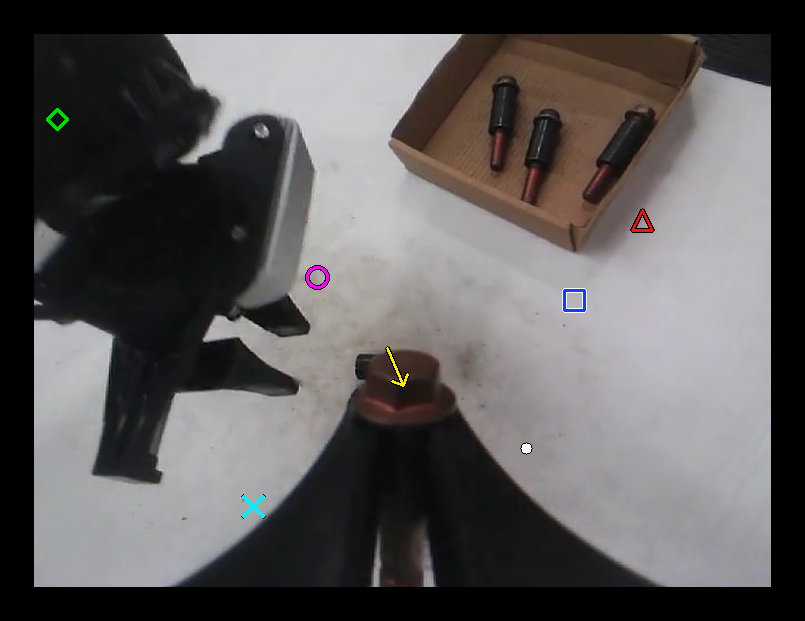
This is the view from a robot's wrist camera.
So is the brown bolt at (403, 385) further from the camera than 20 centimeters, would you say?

no

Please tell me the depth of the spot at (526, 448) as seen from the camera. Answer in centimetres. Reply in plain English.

Seen from the camera, the spot at (526, 448) lies at a depth of 34.6 centimeters.

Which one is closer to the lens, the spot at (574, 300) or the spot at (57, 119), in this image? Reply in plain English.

Measured from the camera, the closer of the spot at (574, 300) and the spot at (57, 119) is the spot at (57, 119).

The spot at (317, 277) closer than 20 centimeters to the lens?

no

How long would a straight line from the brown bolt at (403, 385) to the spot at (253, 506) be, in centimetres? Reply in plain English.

A string stretched from the brown bolt at (403, 385) to the spot at (253, 506) would measure 33.2 centimeters.

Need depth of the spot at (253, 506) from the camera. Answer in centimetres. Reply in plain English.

In this image, the depth of the spot at (253, 506) is roughly 38.7 centimeters.

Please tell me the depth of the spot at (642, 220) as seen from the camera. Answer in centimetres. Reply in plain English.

The camera is separated from the spot at (642, 220) by 37.6 centimeters.

